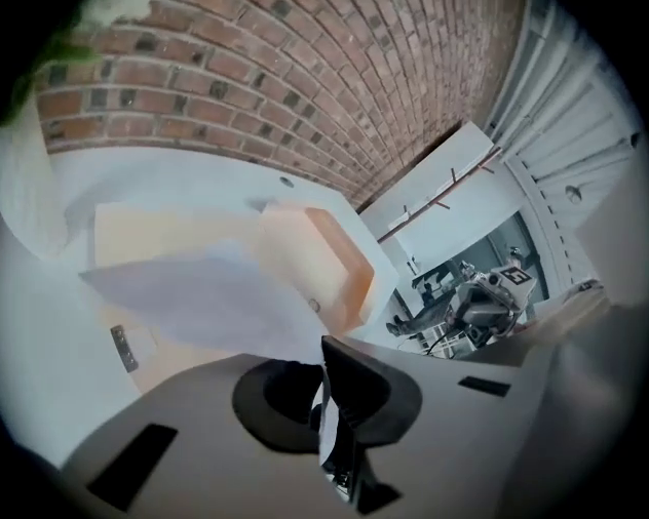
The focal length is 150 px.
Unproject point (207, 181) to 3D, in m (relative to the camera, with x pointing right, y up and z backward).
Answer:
(-0.254, 0.174, -0.269)

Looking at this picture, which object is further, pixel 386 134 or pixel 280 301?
pixel 386 134

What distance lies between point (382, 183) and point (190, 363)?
1458 mm

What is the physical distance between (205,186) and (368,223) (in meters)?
1.277

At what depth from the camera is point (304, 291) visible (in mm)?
289

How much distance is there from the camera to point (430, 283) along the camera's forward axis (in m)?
2.348

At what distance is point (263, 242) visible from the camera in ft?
0.946

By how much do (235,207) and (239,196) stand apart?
45 millimetres

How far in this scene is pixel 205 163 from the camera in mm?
288

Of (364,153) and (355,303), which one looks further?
(364,153)

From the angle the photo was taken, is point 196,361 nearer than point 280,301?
Yes

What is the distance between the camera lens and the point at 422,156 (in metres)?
1.062

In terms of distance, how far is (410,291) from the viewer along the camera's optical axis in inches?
91.27

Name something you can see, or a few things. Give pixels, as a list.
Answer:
- sheet [206, 290]

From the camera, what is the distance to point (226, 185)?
0.302 metres

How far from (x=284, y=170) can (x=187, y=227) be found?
478 mm

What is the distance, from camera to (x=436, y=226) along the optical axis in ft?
6.233

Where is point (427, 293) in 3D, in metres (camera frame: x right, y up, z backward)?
(1.806, -0.598, -2.397)
